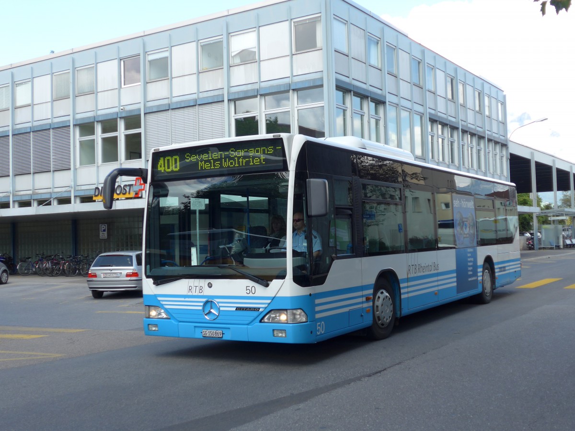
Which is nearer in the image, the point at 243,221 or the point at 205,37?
the point at 243,221

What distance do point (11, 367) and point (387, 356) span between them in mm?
5047

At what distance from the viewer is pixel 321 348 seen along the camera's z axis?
8984 millimetres

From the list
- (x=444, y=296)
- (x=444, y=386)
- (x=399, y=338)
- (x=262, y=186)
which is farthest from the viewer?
(x=444, y=296)

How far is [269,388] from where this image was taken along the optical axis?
6.56 metres

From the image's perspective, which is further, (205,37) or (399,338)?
(205,37)

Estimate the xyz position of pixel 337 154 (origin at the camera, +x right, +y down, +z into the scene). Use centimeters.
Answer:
(68, -83, 849)

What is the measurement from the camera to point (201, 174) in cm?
816

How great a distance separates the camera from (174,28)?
91.9 ft

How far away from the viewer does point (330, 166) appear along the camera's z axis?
8297 mm

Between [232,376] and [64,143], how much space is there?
2681 cm

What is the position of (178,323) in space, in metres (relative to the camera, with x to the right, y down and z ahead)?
(-1.42, 1.41, 8.13)

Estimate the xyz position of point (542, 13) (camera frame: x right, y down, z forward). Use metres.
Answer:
(2.35, -1.86, 5.74)

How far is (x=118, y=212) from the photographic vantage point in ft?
95.1

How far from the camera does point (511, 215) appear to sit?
1598 centimetres

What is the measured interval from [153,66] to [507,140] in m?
27.6

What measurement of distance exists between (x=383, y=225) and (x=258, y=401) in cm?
417

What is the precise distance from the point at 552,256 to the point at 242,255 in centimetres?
3594

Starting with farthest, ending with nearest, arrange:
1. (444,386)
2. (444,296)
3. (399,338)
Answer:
(444,296) → (399,338) → (444,386)

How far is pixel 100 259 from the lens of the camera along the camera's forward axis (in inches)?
774

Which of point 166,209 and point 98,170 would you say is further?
point 98,170

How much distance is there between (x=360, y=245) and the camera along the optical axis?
8734 mm

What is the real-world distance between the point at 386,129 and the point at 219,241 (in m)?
21.6
